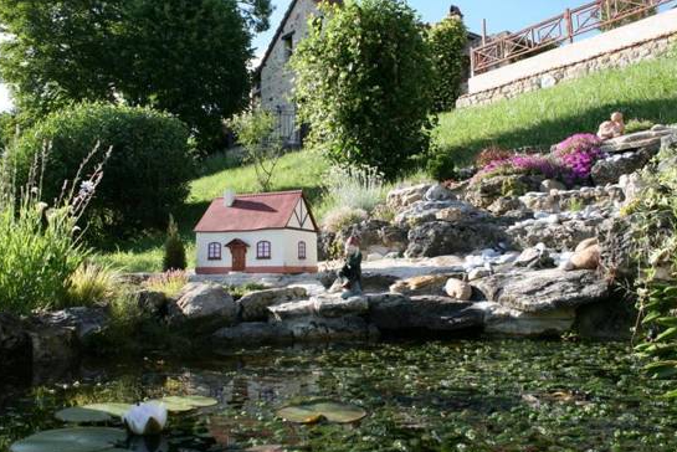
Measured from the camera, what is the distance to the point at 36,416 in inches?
155

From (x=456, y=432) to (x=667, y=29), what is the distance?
745 inches

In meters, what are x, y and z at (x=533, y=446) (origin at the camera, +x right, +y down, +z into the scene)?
(0.96, 1.09, 3.14)

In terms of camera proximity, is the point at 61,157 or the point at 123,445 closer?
the point at 123,445

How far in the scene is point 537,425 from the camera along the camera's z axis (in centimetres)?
348

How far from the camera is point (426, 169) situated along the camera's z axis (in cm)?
1381

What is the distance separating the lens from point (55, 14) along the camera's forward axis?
26342mm

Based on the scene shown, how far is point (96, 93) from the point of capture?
88.9 ft

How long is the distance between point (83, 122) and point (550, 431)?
15.5 meters

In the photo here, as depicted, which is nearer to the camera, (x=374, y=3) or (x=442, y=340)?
(x=442, y=340)

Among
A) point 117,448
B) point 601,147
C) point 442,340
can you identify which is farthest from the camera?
point 601,147

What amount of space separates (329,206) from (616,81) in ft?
30.8

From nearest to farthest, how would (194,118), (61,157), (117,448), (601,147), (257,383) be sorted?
(117,448), (257,383), (601,147), (61,157), (194,118)

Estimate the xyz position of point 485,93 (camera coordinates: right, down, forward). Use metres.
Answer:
(5.29, -4.77, 22.98)

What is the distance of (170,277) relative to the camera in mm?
8117

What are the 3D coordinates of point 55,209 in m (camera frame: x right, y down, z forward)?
(-2.88, -0.17, 6.45)

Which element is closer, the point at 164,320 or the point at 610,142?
the point at 164,320

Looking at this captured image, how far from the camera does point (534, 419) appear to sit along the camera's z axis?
3591 mm

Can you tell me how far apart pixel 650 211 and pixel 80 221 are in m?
14.5

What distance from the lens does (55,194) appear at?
51.5ft

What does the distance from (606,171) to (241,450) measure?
10.4 metres

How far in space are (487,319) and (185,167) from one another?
11.6m

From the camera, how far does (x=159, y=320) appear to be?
6797 millimetres
